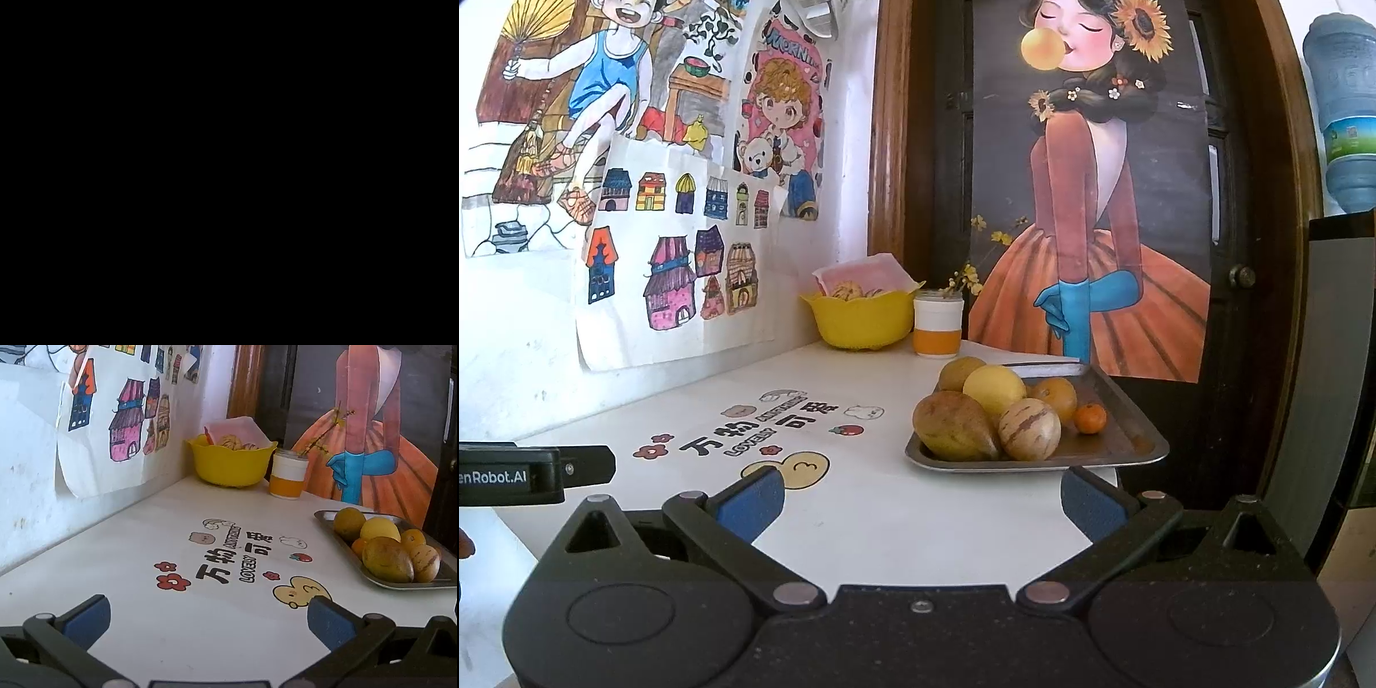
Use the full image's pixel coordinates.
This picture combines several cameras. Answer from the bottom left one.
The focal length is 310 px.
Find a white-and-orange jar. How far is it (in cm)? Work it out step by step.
Pixel: (288, 475)
Edge pixels: (271, 471), (304, 478)
Apparent span = √((304 − 271)² + (478 − 471)²) = 34 px
Actual span ≈ 7.6 cm
Depth = focal length × actual span ÷ apparent span = 310 × 7.6 ÷ 34 = 69.3 cm
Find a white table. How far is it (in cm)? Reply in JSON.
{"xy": [215, 634], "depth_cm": 21.1}
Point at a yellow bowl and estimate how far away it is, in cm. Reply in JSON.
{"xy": [228, 465], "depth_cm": 65.4}
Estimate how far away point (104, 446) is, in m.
0.358
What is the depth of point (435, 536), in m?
0.961
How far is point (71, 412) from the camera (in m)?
0.283
